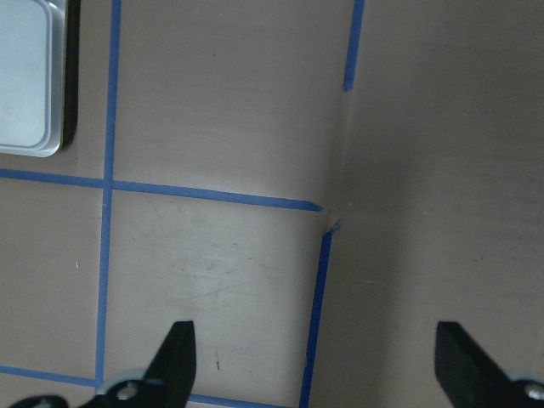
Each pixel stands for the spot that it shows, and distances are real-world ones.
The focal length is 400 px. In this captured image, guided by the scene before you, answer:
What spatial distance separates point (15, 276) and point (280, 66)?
373 mm

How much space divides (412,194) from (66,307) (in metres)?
0.400

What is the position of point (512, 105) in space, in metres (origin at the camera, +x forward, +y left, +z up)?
(0.385, -0.227, 0.094)

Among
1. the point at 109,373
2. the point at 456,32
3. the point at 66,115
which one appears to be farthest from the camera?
the point at 109,373

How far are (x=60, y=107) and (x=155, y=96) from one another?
92 millimetres

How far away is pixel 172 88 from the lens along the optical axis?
1.314ft

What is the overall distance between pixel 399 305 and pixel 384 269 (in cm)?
4.3

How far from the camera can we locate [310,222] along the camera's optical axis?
1.366ft

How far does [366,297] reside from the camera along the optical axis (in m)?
0.427

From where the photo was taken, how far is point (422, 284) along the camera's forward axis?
1.381ft

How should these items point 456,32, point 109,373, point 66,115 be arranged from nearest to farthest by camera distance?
point 456,32, point 66,115, point 109,373

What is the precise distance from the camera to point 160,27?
0.391 m

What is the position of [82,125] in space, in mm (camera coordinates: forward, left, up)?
(412, 204, 80)

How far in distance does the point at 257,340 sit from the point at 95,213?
22.4cm

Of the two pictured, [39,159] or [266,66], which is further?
[39,159]

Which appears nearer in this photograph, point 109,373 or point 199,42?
point 199,42

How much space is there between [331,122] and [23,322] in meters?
0.415

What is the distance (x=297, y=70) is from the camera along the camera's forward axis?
39.1 cm

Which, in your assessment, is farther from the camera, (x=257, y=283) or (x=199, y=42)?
(x=257, y=283)

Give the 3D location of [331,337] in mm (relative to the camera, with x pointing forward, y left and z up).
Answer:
(437, -57, -148)

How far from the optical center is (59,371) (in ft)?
1.526

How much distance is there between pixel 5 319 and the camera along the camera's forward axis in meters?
0.458

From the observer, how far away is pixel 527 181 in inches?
15.62
